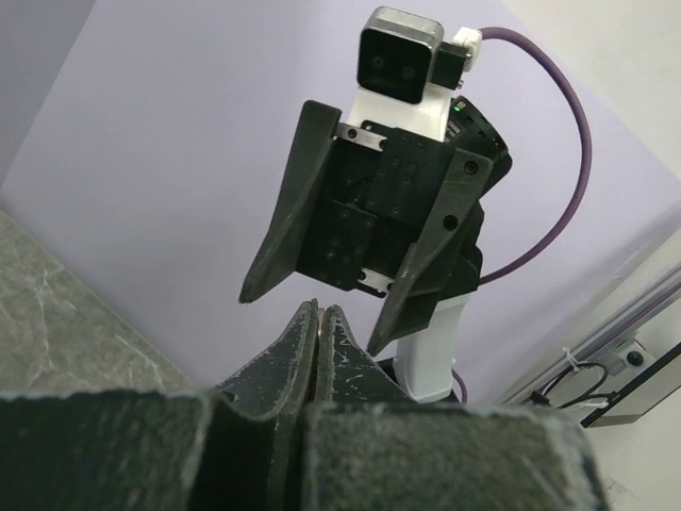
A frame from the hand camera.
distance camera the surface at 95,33 82.1 centimeters
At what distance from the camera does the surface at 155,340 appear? 96.5 centimeters
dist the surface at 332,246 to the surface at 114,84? 75.8 centimeters
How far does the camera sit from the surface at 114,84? 83.9 centimeters
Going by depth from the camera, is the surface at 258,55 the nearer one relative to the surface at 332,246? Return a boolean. false
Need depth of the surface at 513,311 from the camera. 84.7 centimeters
